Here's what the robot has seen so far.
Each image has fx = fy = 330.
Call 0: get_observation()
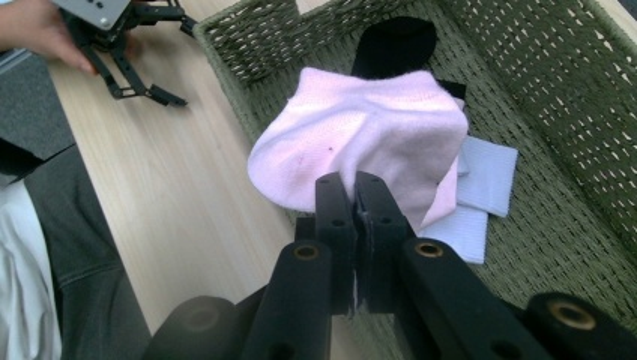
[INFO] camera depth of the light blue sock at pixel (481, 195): 30.4 cm
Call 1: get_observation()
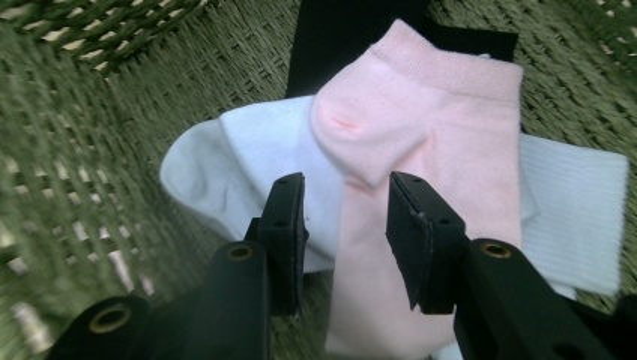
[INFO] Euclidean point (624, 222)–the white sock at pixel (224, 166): 20.6 cm
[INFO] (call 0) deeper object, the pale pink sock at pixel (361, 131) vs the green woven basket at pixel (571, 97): the green woven basket
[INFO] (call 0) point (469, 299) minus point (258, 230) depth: -28.4 cm
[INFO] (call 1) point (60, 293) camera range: 9.0 cm
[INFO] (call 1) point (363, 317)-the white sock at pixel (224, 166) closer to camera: point (363, 317)
